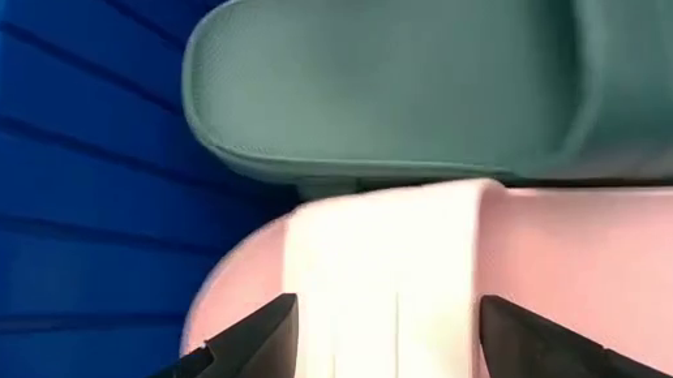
> left or right of the jaws: the pink slide at (x=454, y=300)
right
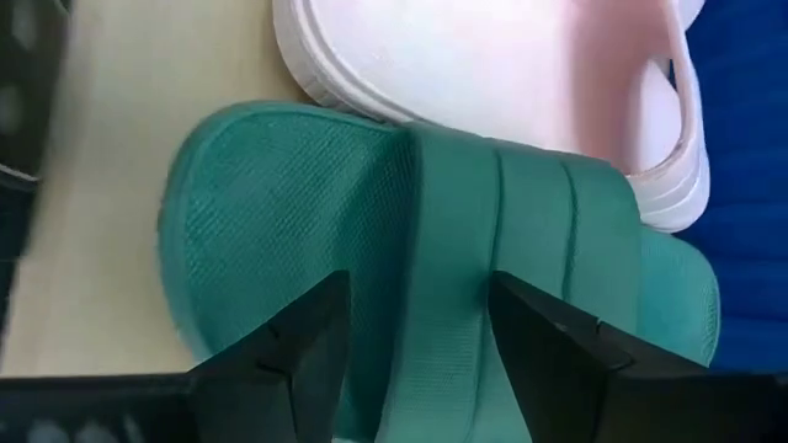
> left or right of the jaws: the pink slide at (x=493, y=74)
right
